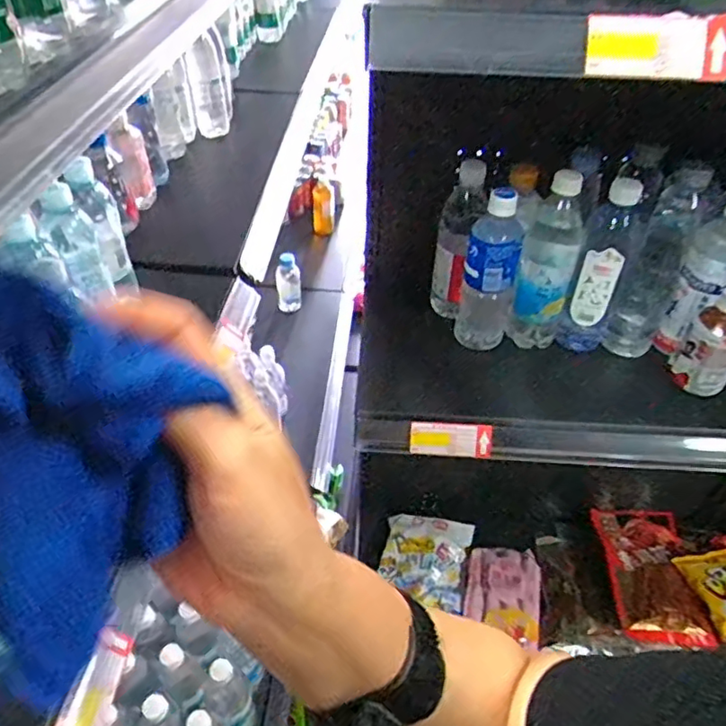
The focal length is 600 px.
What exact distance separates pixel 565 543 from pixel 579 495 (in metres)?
0.09

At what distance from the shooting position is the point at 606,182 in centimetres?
64.6

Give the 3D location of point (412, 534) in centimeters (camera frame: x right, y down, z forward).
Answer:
(9.6, 32.9, 116.0)

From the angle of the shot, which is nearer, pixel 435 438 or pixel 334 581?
pixel 334 581

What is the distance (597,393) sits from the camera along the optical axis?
779 mm

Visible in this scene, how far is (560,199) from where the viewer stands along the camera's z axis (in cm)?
67.0

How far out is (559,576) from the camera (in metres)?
1.10

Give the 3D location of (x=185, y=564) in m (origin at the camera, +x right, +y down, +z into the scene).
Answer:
(-0.074, 0.084, 0.251)

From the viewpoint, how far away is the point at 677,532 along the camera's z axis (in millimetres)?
1136

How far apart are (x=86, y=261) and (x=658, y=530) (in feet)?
3.49

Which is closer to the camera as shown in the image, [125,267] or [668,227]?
[668,227]

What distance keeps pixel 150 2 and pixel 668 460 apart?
2.271 feet

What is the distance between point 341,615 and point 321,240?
5.661 feet

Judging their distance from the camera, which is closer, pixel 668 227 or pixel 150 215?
pixel 668 227

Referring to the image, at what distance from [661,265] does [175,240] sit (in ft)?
2.82

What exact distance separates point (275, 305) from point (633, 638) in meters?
1.12

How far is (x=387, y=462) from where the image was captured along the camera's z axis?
125.5 centimetres

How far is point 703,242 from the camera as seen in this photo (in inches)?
25.84

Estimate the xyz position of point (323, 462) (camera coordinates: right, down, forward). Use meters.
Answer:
(-0.103, 0.255, 1.548)

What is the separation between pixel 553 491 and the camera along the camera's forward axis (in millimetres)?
1156

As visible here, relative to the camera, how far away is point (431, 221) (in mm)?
752

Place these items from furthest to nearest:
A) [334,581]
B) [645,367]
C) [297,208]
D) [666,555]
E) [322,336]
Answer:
1. [297,208]
2. [322,336]
3. [666,555]
4. [645,367]
5. [334,581]

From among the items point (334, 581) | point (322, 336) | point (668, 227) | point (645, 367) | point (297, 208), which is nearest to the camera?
point (334, 581)
